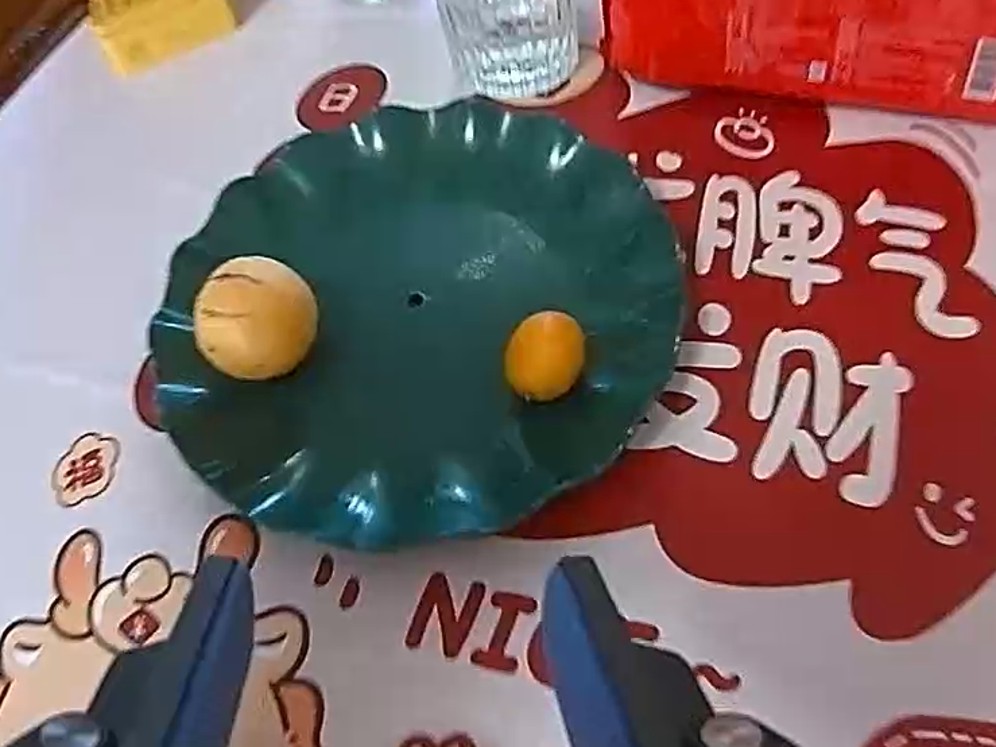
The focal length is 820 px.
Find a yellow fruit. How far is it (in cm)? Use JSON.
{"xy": [255, 314], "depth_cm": 33.8}
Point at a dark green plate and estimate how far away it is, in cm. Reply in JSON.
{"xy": [427, 229], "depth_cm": 39.6}
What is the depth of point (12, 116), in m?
0.570
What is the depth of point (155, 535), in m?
0.345
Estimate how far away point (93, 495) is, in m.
0.364
